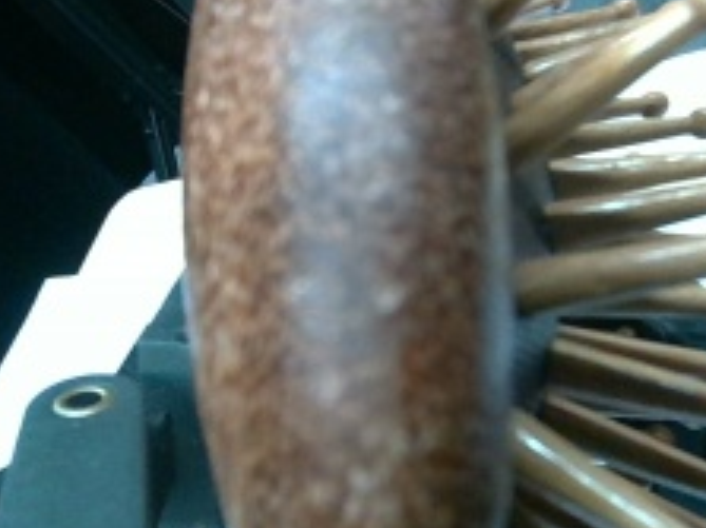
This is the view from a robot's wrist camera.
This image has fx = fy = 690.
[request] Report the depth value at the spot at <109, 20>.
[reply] 1.32 metres.
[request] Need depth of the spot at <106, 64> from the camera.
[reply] The camera is 1.34 metres from the spot at <106, 64>.
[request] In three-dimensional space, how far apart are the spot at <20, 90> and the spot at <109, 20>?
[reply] They're about 0.23 metres apart.
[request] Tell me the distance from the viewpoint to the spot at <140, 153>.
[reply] 1.53 metres.
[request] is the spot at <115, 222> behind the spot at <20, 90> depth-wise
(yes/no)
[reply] no
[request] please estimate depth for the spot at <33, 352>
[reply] Somewhere near 0.47 metres.
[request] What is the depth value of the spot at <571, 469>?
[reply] Depth: 0.06 metres.
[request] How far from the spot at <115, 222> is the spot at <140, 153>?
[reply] Estimated: 1.05 metres.
